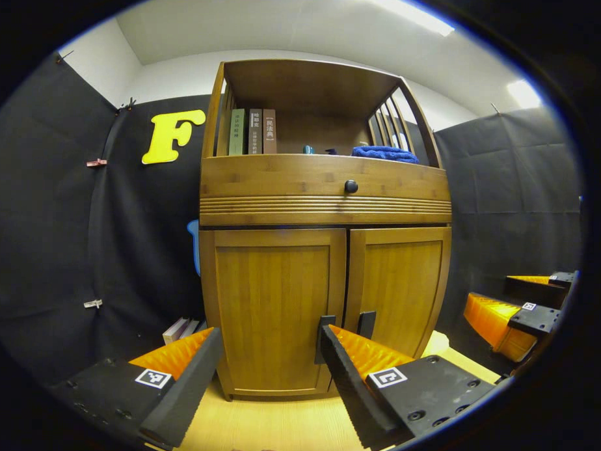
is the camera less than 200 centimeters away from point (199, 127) Yes.
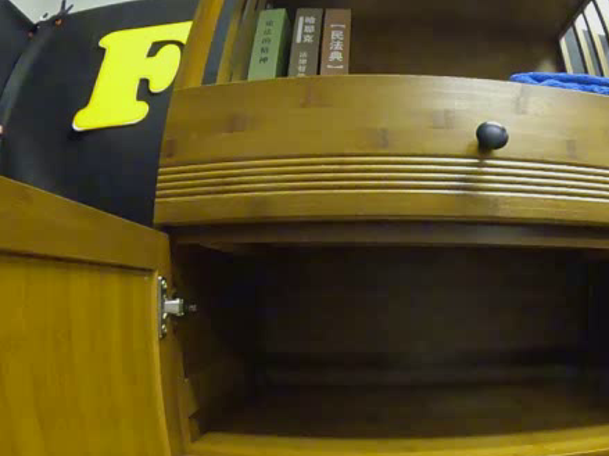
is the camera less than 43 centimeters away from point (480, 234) Yes.
